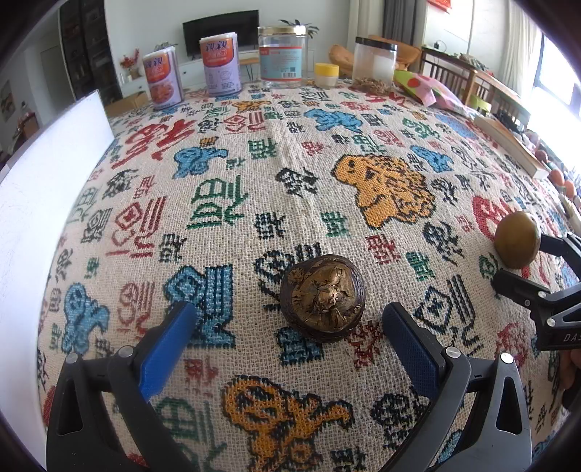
Moving your eyes downward from the top of the picture, which do you hit first: the dark brown wrinkled fruit at (x=322, y=298) or the small yellow-lidded jar at (x=326, y=75)? Format: JSON
Answer: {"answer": "the small yellow-lidded jar"}
Would the dark brown wrinkled fruit at (x=322, y=298) need a longer hook than the small yellow-lidded jar at (x=326, y=75) to pull it in to the camera? Format: JSON
Answer: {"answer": "no"}
If fog creeps into the image from the top edge, which of the dark brown wrinkled fruit at (x=322, y=298) or the small yellow-lidded jar at (x=326, y=75) is swallowed first? Format: JSON
Answer: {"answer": "the small yellow-lidded jar"}
